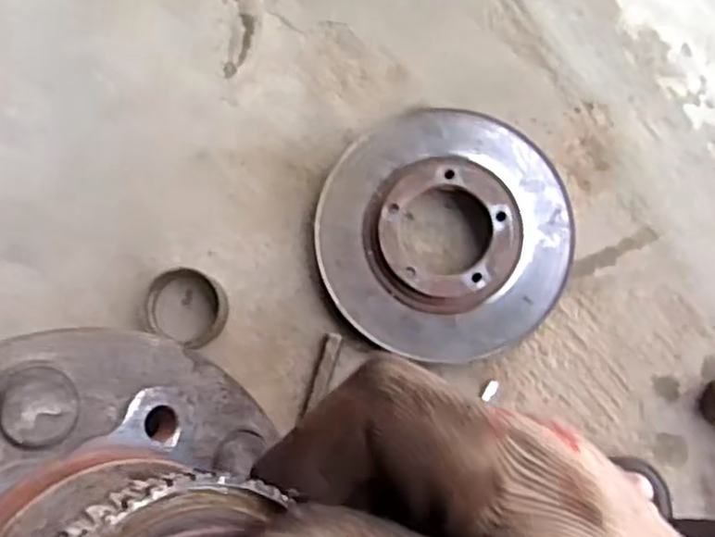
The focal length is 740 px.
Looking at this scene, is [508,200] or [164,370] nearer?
[164,370]

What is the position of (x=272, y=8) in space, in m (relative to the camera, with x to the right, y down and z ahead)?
(-0.089, -0.274, 0.776)

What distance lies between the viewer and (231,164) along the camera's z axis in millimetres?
756

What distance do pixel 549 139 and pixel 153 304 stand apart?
0.435m

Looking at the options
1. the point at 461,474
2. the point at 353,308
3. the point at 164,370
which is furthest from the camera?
the point at 353,308

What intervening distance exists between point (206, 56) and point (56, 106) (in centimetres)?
16.3

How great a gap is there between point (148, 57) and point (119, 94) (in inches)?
1.94

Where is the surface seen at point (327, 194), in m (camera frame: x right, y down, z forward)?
(-0.029, -0.072, 0.721)

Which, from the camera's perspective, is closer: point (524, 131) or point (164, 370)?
point (164, 370)

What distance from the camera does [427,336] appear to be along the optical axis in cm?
72.2

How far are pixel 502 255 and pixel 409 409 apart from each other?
0.524 metres

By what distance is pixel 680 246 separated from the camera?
0.742 meters

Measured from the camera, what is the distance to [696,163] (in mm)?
762

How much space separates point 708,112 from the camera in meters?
0.771

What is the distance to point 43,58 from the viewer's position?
764mm

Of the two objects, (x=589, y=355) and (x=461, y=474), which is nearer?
(x=461, y=474)

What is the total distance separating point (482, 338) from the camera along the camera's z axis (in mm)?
721

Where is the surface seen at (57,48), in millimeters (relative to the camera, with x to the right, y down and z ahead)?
(-312, -229, 766)

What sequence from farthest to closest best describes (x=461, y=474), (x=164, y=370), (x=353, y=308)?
1. (x=353, y=308)
2. (x=164, y=370)
3. (x=461, y=474)

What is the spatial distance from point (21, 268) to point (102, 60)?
229 millimetres

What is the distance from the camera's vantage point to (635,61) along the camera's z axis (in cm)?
77.6

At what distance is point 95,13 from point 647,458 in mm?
715

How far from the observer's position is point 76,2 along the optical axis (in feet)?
2.525
